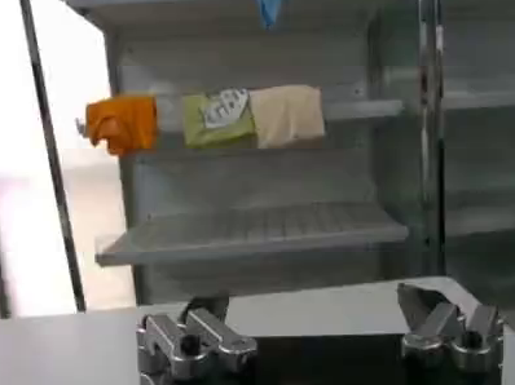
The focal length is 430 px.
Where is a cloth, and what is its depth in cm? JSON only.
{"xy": [285, 105], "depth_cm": 117.2}
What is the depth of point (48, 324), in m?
0.652
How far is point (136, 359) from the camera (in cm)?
54.7
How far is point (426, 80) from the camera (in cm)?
108.5
